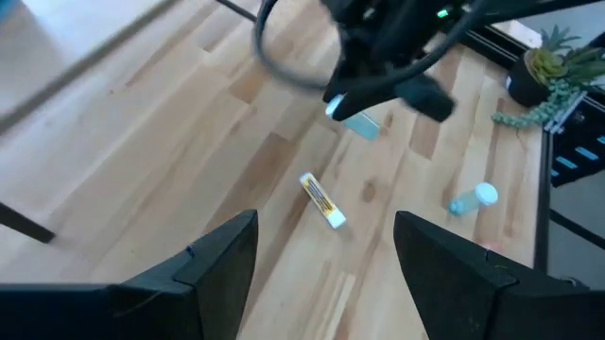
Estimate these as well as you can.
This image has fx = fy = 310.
Prompt: If the end effector travels 0.1 meters straight along where it's pointed, does it stop short of the white cap at pixel [486, 192]?
Response: yes

Prompt: so is the white cap at pixel [486, 192] left of the tool tip or what
Response: no

